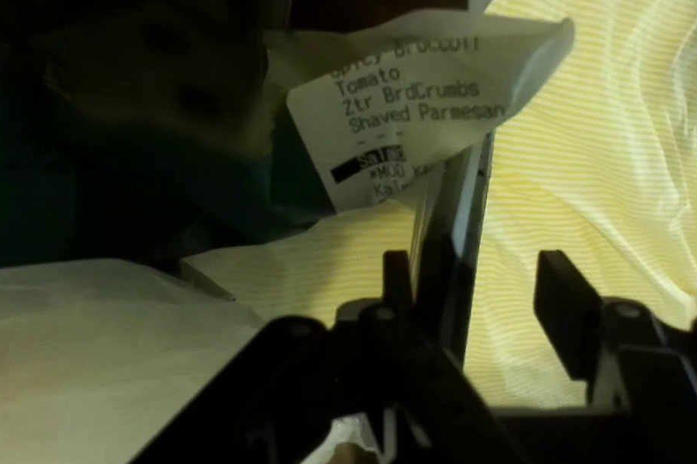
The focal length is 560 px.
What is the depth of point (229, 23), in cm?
16.0
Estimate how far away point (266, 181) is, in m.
0.152
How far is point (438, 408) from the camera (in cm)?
8.7
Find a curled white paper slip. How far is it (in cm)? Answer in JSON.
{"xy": [389, 115], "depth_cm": 15.4}
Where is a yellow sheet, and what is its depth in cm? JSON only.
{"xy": [676, 162], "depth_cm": 69.7}
